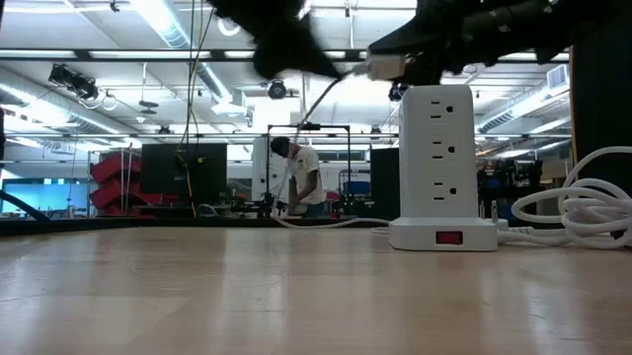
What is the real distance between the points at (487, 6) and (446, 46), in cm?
6.5
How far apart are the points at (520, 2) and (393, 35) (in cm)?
14.3
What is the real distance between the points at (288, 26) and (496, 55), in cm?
25.6
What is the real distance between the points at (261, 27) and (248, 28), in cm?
1.5
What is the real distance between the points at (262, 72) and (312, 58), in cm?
9.3
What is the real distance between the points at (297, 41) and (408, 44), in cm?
14.2
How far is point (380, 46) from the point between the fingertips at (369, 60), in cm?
2.2
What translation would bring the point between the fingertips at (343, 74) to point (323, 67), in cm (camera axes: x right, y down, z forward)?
-2.3, -0.2, -1.8
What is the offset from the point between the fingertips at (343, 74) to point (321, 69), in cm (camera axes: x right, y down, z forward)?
-2.5, 0.0, -1.7
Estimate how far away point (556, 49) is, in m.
0.357
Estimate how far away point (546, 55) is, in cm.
37.2
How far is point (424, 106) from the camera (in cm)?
44.2
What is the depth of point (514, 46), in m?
0.363
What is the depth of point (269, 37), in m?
0.258
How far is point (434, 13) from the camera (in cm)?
32.8
